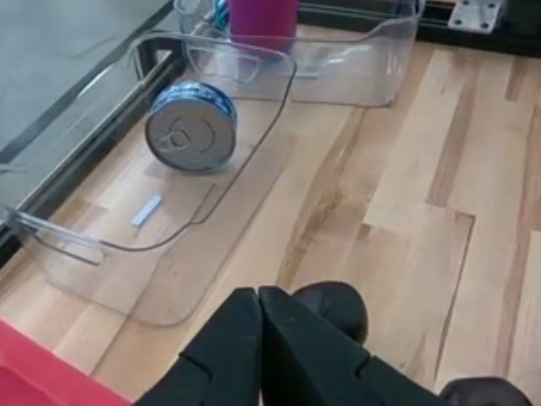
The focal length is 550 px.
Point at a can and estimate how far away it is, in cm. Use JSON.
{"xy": [190, 128], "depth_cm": 50.8}
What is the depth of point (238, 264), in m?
0.464
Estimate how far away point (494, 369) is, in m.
0.376
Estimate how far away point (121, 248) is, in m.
0.457
